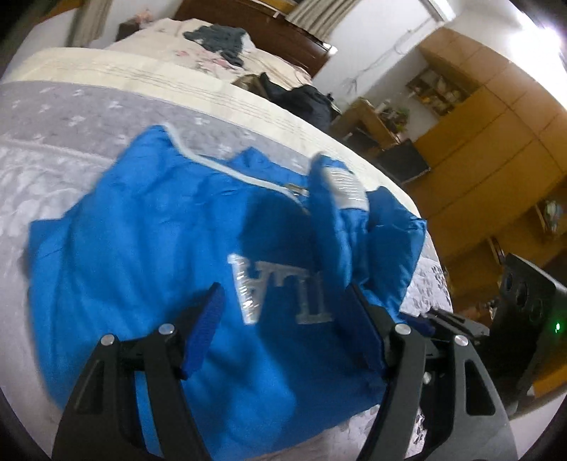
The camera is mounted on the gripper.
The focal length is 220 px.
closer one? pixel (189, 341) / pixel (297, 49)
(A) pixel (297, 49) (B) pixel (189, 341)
B
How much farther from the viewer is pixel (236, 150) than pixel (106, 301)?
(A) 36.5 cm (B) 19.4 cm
B
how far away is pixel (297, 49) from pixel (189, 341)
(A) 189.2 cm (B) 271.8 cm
B
